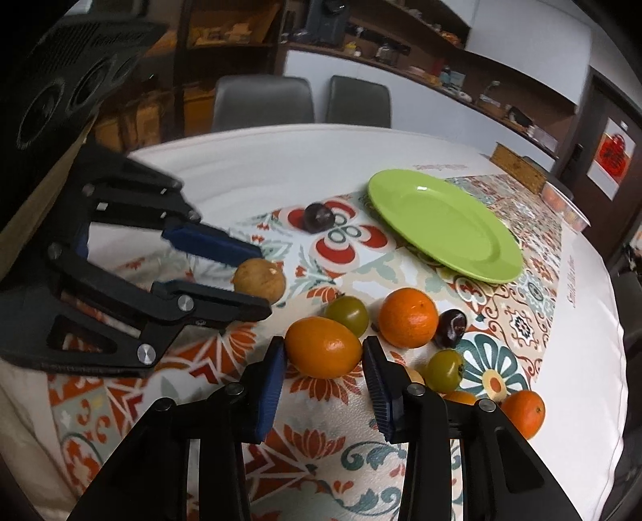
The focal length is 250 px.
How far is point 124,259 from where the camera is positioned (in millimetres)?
164

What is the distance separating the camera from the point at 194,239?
114 mm

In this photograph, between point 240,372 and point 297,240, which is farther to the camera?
point 297,240

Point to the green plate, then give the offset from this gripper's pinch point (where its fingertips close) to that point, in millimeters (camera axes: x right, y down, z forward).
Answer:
[445, 224], offset (148, -100, 147)

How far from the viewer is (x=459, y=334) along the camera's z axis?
0.493 ft

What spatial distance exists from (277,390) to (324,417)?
46mm

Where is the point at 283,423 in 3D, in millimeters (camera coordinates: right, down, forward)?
(-22, 79, 114)

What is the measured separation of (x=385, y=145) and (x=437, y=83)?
1.94m

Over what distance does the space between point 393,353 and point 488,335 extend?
0.10 metres

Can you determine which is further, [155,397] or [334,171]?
[334,171]

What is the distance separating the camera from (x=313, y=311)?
16.6 cm

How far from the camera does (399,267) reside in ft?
0.69

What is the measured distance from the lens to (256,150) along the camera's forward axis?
1.138 ft

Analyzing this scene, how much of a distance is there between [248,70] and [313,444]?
55.78 inches

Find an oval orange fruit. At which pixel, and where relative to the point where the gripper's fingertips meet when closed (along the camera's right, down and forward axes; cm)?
(323, 347), offset (-0.2, -0.6, -2.6)

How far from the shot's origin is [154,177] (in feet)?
0.35

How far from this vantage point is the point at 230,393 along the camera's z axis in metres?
0.07

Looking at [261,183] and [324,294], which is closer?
[324,294]

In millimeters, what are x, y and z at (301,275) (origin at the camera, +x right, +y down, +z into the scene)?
(-17, 0, 187)
